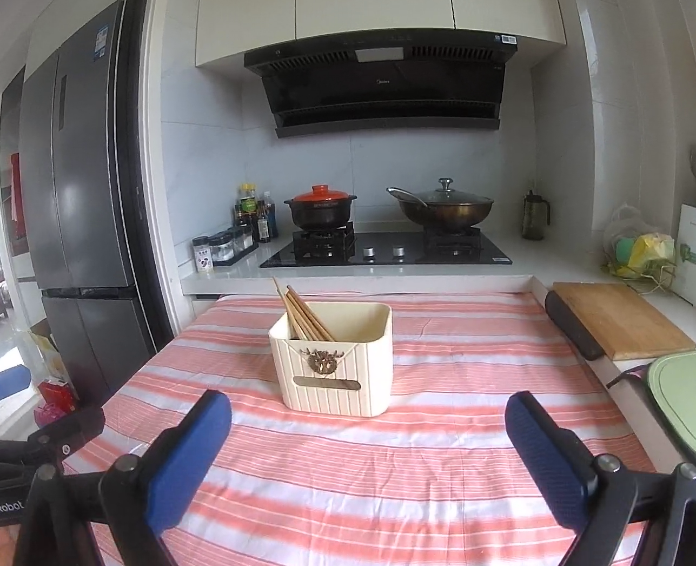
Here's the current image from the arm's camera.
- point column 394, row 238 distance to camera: 124.2 centimeters.
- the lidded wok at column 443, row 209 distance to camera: 93.8 centimeters.
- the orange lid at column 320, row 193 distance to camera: 109.3 centimeters.
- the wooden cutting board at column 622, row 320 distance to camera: 46.0 centimeters.
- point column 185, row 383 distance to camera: 53.6 centimeters.
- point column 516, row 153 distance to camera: 118.3 centimeters.
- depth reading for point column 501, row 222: 128.7 centimeters.
